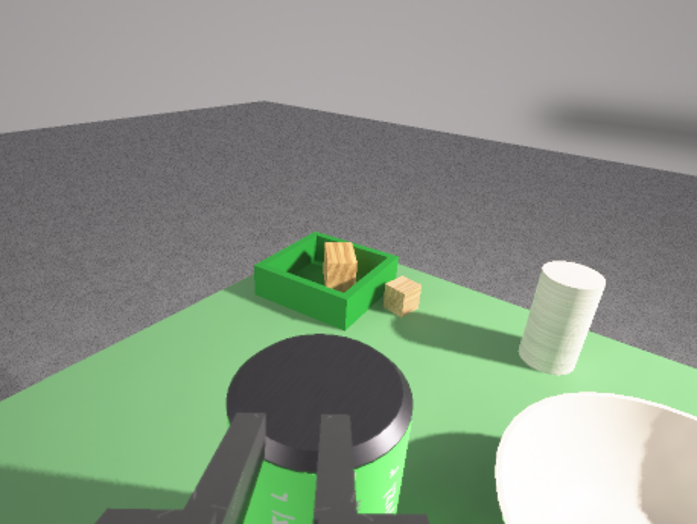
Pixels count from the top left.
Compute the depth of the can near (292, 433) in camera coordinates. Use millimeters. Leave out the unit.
138

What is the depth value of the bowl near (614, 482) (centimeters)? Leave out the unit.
25.9

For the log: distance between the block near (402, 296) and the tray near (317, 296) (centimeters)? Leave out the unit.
7.7

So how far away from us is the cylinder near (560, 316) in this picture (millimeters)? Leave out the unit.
334

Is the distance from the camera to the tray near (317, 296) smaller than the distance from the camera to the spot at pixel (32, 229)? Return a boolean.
True

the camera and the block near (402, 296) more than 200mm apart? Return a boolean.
True

